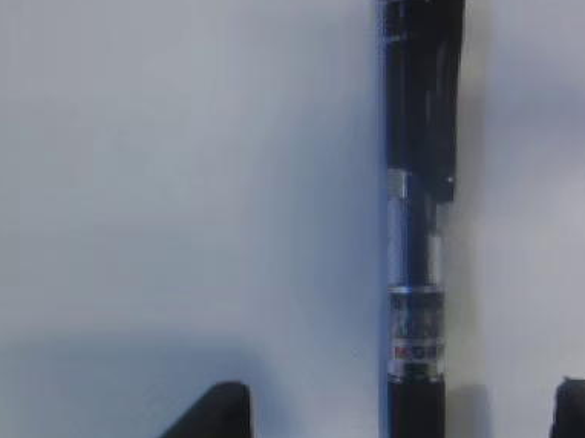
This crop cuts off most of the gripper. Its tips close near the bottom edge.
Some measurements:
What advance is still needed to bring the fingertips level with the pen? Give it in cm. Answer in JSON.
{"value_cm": 3}
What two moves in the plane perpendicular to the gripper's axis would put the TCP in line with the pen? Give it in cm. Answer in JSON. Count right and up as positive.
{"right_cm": 0, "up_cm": 1}
